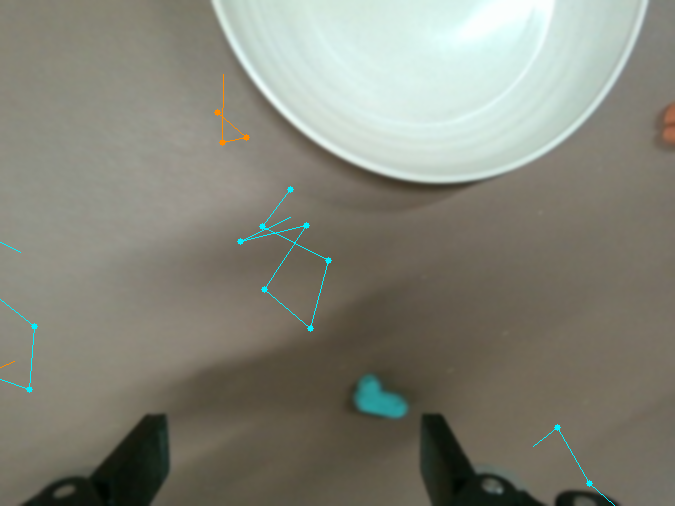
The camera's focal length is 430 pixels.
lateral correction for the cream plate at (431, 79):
right
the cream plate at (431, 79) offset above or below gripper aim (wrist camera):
up 14.5 cm
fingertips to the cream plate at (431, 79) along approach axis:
5.4 cm
